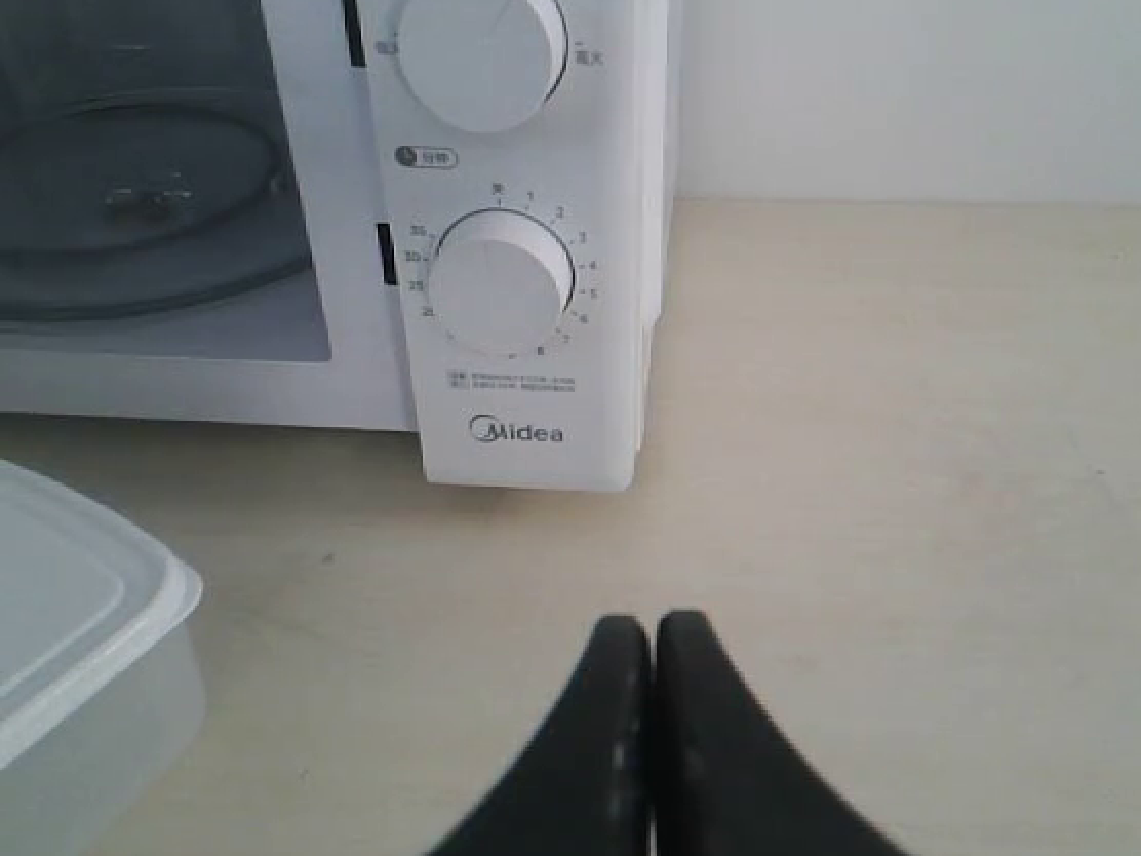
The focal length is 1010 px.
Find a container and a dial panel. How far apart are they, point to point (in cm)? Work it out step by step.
Container: pixel (72, 653), depth ≈ 27.2 cm
Dial panel: pixel (503, 274), depth ≈ 32.5 cm
Difference across the image ≈ 15.2 cm
Depth difference = 32.5 - 27.2 = 5.3 cm
Straight-line distance = √(difference across the image² + depth difference²) = √(15.2² + 5.3²) = 16.1 cm
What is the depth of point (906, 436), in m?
0.47
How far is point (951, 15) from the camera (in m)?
0.61
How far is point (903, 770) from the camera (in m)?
0.32
